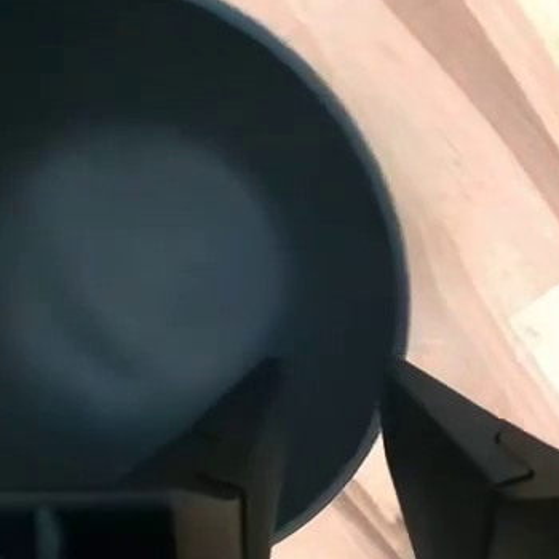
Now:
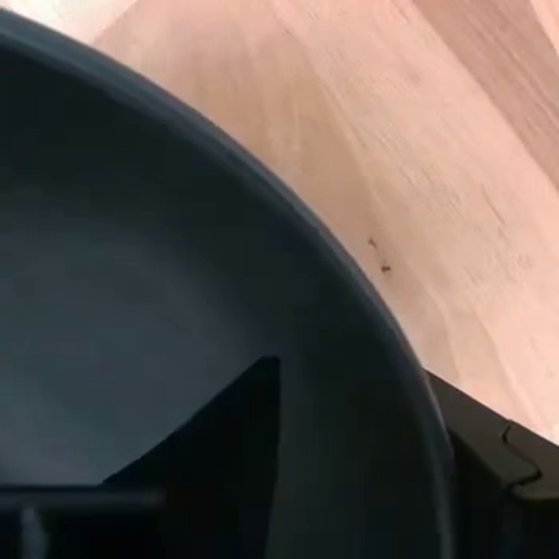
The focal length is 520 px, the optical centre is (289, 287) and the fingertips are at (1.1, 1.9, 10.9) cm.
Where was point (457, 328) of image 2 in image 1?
[431, 239]
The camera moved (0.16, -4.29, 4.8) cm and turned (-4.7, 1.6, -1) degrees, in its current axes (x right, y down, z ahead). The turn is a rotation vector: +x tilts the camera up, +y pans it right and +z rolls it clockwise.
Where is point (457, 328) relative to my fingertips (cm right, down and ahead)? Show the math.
In image 1: (431, 239)
Lens distortion: small
Without the rotation = (431, 239) rotated by (4.7, -1.6, 1) degrees = (418, 198)
Parallax in y = 198 - 328 = -130 px
Pixels from centre = 198 - 287 = -89 px
Depth = (focal length * move down - pixels from centre * move ahead) / parallax = (520 * (-4.29) - (-89) * 4.8) / (-130) = (-2230.8 - (-427.2)) / (-130) = -1803.6 / (-130) = 13.9 cm
Right of the camera = (x - centre x) * depth / focal length = (457 - 289) * 13.9 / 520 = 4.5 cm
Down from the camera = (y - centre y) * depth / focal length = (328 - 287) * 13.9 / 520 = 1.1 cm
From the fingertips = (right, down, depth) - fingertips = (4.5, 1.1, 13.9) - (1.1, 1.9, 10.9) = (3.4, -0.8, 3.0) cm
Between the fingers? no
